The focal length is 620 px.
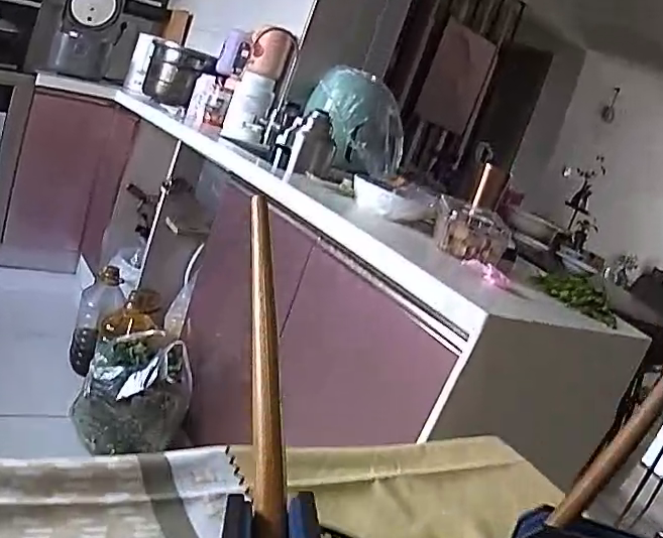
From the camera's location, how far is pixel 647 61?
4332 millimetres

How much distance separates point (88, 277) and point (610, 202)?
14.749 ft

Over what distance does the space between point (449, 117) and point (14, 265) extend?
9.262ft

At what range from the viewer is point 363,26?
198.3 cm

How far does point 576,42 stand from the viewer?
14.691 feet

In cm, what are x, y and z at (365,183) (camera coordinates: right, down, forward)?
(7.1, -17.5, 126.8)

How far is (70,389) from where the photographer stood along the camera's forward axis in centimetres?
169.3

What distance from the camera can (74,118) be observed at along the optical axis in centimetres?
219.5

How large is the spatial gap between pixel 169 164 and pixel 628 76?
171.88 inches

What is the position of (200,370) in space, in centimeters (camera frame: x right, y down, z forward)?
(-32.6, 25.0, 151.3)

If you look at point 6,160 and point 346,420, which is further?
point 6,160

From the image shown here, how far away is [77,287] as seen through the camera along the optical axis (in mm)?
2356

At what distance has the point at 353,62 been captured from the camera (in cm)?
201.6

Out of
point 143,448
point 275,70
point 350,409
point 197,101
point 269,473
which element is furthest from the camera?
point 197,101

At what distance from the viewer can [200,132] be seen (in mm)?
1660

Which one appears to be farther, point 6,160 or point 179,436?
point 6,160

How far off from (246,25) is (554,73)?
3.070 metres

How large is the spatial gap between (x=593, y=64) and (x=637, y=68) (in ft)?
1.640

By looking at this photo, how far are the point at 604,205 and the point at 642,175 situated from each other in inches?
24.85

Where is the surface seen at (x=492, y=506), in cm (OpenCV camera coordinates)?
(14.9, 20.8, 51.7)

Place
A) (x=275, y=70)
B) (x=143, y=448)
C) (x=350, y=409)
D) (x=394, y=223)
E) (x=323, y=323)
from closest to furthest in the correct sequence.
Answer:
1. (x=350, y=409)
2. (x=323, y=323)
3. (x=394, y=223)
4. (x=143, y=448)
5. (x=275, y=70)

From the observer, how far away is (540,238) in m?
2.627

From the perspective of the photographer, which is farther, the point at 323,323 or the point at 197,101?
the point at 197,101
